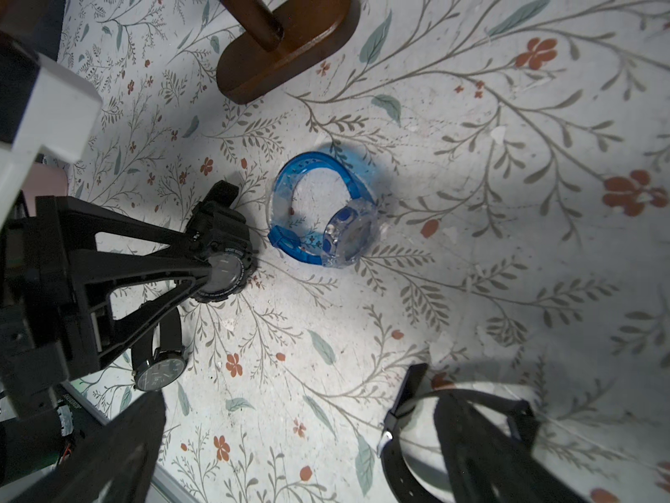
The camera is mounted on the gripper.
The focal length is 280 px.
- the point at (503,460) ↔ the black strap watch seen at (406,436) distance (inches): 4.2
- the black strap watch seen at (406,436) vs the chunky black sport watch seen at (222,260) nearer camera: black strap watch
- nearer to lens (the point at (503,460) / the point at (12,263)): point at (503,460)
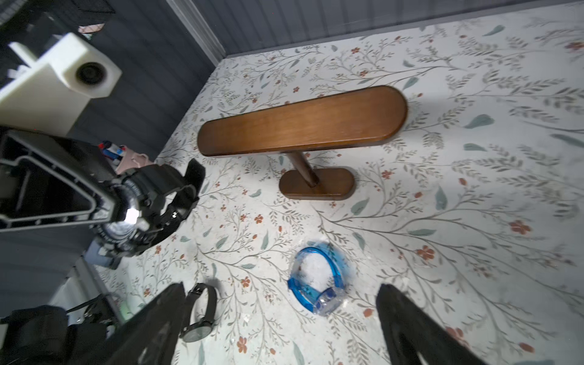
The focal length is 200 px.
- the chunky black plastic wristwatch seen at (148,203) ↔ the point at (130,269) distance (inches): 17.1
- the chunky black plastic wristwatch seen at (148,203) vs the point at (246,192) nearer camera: chunky black plastic wristwatch seen at (148,203)
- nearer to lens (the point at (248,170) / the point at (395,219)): point at (395,219)
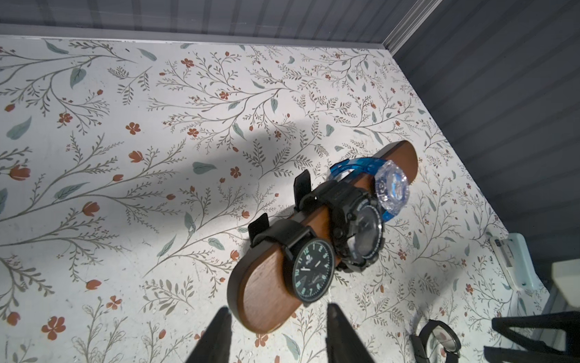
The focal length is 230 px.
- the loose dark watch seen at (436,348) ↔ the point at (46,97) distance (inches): 24.5
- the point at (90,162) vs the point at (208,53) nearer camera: point at (90,162)
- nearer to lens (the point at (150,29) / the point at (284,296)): point at (284,296)
